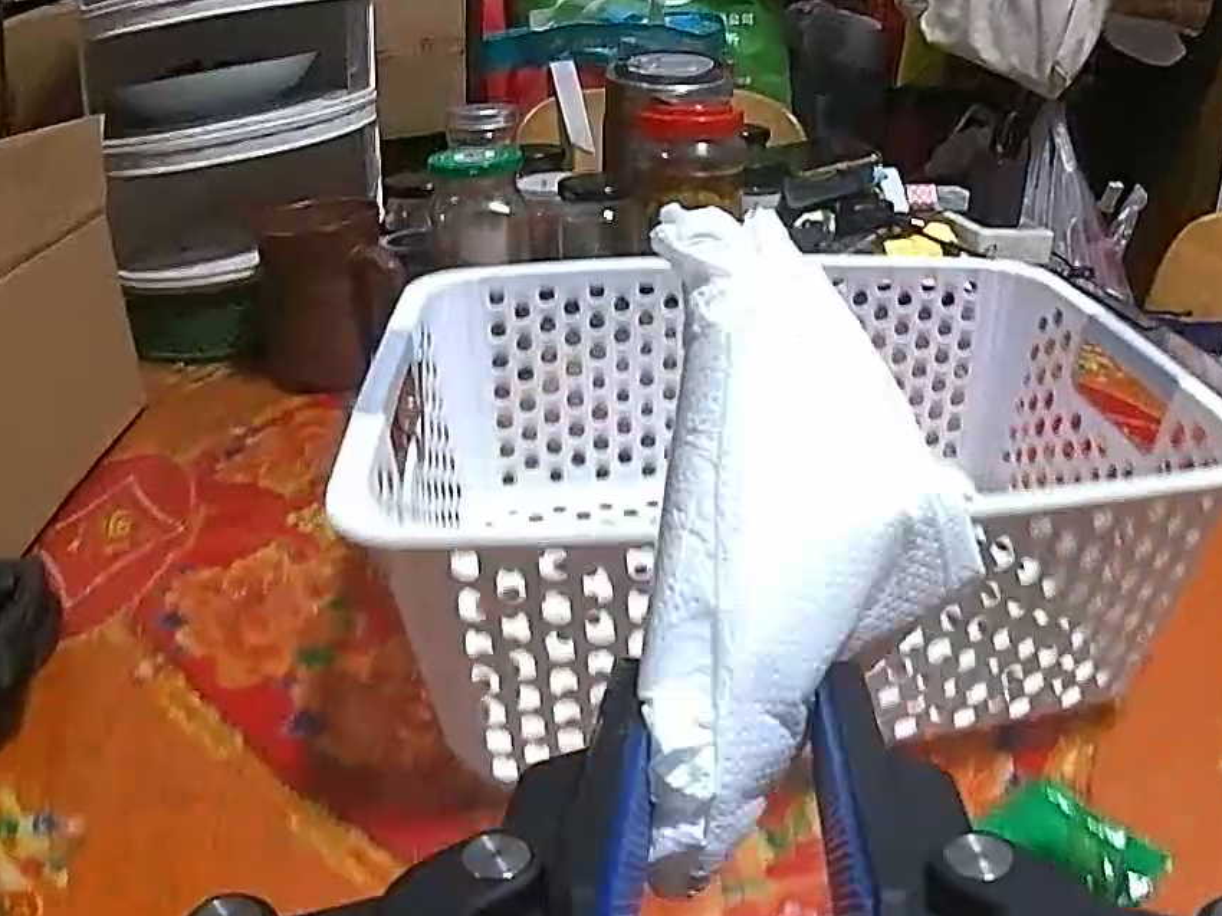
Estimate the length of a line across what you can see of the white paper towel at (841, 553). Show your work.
Physical size ≈ 4.3 cm
Edges: (655, 548), (982, 557)
Size in the image = √((982 − 655)² + (557 − 548)²) = 327 px
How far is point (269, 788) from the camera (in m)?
0.29
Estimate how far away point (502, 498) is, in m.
0.44
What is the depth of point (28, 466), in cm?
37.2
